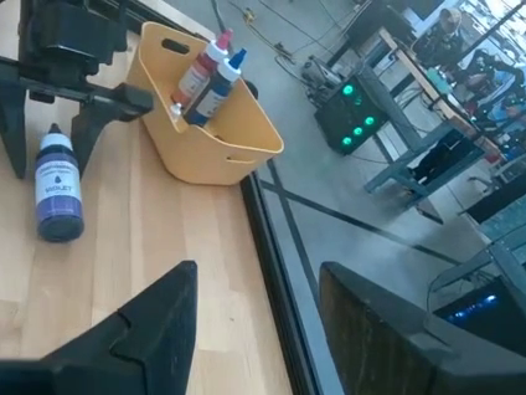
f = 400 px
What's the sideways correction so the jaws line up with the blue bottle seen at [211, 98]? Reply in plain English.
To line the gripper up with the blue bottle seen at [211, 98], it needs to move 0.02 meters to the left.
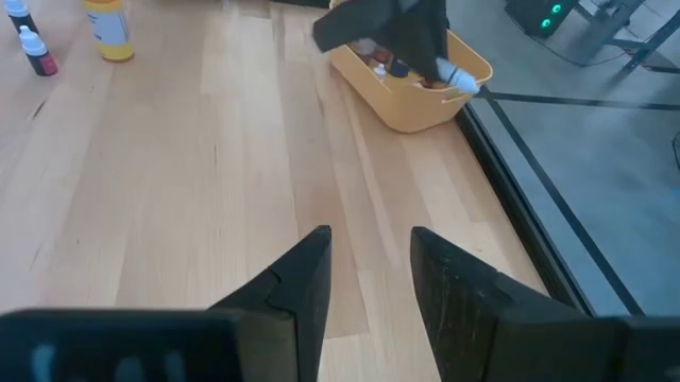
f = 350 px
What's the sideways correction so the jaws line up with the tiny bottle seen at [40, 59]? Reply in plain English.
To line the gripper up with the tiny bottle seen at [40, 59], it needs to move 0.32 meters to the left.
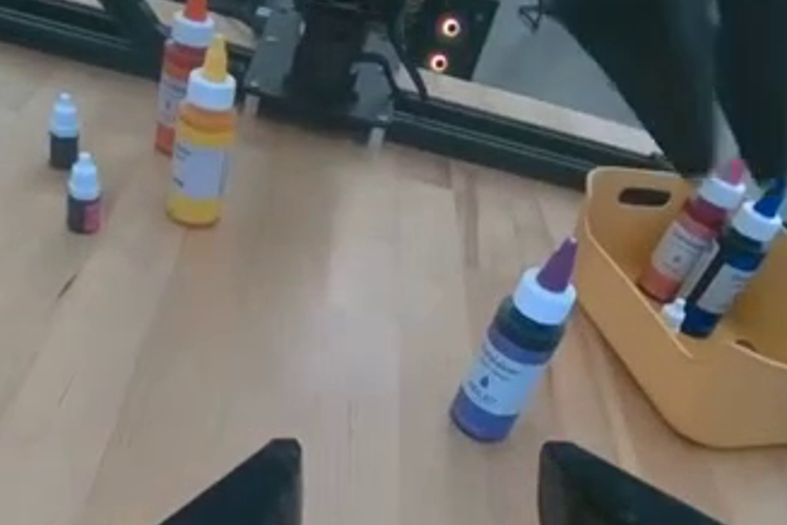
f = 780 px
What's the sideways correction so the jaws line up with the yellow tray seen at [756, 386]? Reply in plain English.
To line the gripper up with the yellow tray seen at [756, 386], it needs to move 0.21 meters to the right.
